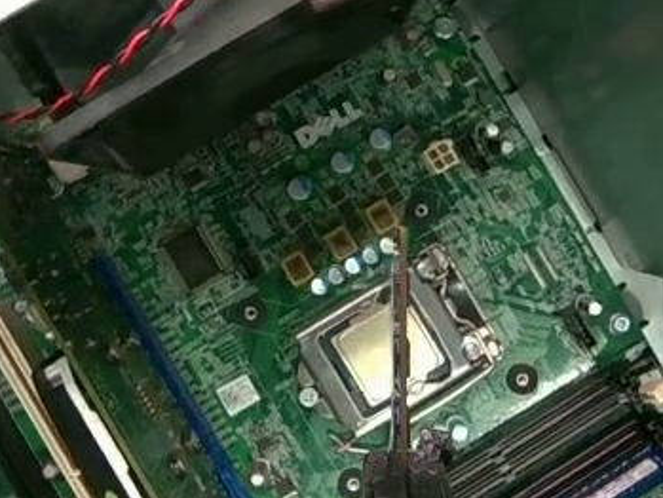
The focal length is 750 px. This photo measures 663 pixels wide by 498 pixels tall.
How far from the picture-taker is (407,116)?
284 millimetres

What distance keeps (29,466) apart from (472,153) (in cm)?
19.9

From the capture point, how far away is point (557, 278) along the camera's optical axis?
28.8 cm

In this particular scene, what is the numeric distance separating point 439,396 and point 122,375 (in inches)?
4.54

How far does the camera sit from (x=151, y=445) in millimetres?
232

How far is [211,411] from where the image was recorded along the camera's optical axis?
28.9 centimetres

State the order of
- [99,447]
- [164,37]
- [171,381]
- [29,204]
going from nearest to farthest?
[164,37] < [99,447] < [29,204] < [171,381]

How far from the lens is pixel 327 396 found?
0.284 metres

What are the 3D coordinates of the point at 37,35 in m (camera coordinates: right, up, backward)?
(-0.056, 0.041, -0.143)

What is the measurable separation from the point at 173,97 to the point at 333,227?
11.3cm

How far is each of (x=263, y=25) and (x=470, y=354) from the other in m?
0.179

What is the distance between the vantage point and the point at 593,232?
0.967 feet

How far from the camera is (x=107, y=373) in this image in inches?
9.04

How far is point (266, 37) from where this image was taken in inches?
6.45

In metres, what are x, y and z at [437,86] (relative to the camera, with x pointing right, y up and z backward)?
(0.041, 0.063, -0.284)

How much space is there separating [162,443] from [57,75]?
0.135 m

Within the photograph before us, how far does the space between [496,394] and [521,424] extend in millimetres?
14

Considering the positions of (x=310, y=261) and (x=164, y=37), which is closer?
(x=164, y=37)

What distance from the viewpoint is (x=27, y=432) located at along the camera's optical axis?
287 millimetres

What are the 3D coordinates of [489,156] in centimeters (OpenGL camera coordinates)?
(6.1, 3.5, -28.5)

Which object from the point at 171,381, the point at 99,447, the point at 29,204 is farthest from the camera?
the point at 171,381

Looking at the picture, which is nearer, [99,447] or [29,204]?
[99,447]

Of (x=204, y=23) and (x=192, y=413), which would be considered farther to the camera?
(x=192, y=413)
